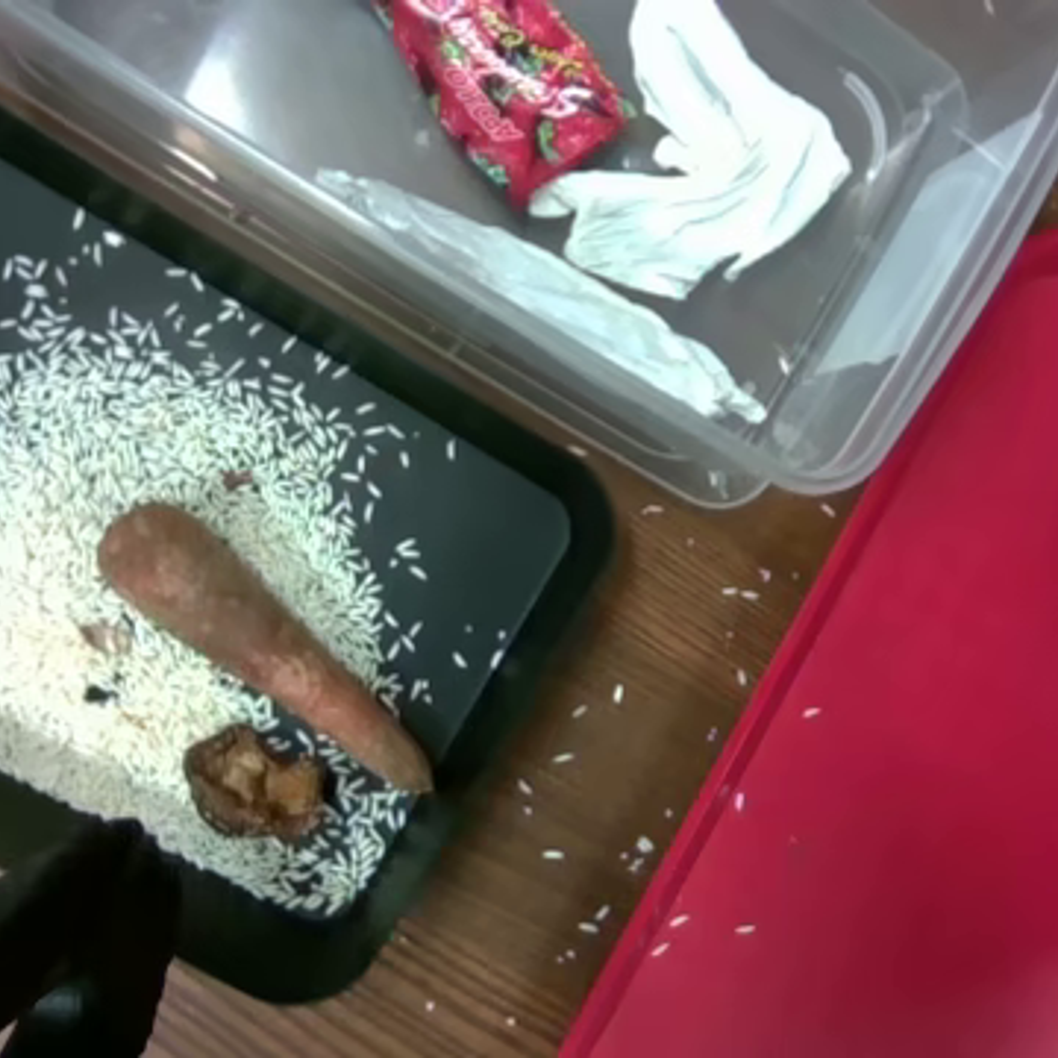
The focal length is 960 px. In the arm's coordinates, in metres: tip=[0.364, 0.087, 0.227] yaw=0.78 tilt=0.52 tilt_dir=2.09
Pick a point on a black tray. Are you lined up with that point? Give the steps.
Black tray: pixel (498, 545)
Spot straight below the gripper: (527, 658)
Offset right in the picture: about -0.010 m
Offset up in the picture: about 0.038 m
Picture right, in the arm's axes = (cos(yaw), sin(yaw)) = (cos(0.78), sin(0.78)) = (0.711, 0.703)
Picture up, in the arm's axes = (-sin(yaw), cos(yaw)) = (-0.703, 0.711)
Move = offset right * picture right + offset up * picture up = -0.010 * (0.711, 0.703) + 0.038 * (-0.703, 0.711) = (-0.034, 0.020) m
New position = tip + move = (0.364, 0.087) + (-0.034, 0.020) = (0.330, 0.107) m
Length of the move = sqrt((-0.034)^2 + 0.020^2) = 0.039 m
Lined up (within 0.02 m)? 0.039 >= 0.02, so no
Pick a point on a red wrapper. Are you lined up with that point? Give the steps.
Red wrapper: pixel (506, 69)
Spot straight below the gripper: (527, 658)
Offset right in the picture: about -0.010 m
Offset up in the picture: about 0.193 m
Picture right, in the arm's axes = (cos(yaw), sin(yaw)) = (cos(0.78), sin(0.78)) = (0.711, 0.703)
Picture up, in the arm's axes = (-sin(yaw), cos(yaw)) = (-0.703, 0.711)
Move = offset right * picture right + offset up * picture up = -0.010 * (0.711, 0.703) + 0.193 * (-0.703, 0.711) = (-0.143, 0.130) m
New position = tip + move = (0.364, 0.087) + (-0.143, 0.130) = (0.221, 0.217) m
Length of the move = sqrt((-0.143)^2 + 0.130^2) = 0.193 m
Lined up (within 0.02 m)? 0.193 >= 0.02, so no
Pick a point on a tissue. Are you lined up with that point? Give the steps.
Tissue: pixel (700, 148)
Spot straight below the gripper: (527, 658)
Offset right in the picture: about 0.056 m
Offset up in the picture: about 0.174 m
Picture right, in the arm's axes = (cos(yaw), sin(yaw)) = (cos(0.78), sin(0.78)) = (0.711, 0.703)
Picture up, in the arm's axes = (-sin(yaw), cos(yaw)) = (-0.703, 0.711)
Move = offset right * picture right + offset up * picture up = 0.056 * (0.711, 0.703) + 0.174 * (-0.703, 0.711) = (-0.083, 0.163) m
New position = tip + move = (0.364, 0.087) + (-0.083, 0.163) = (0.281, 0.250) m
Length of the move = sqrt((-0.083)^2 + 0.163^2) = 0.183 m
Lined up (within 0.02 m)? 0.183 >= 0.02, so no
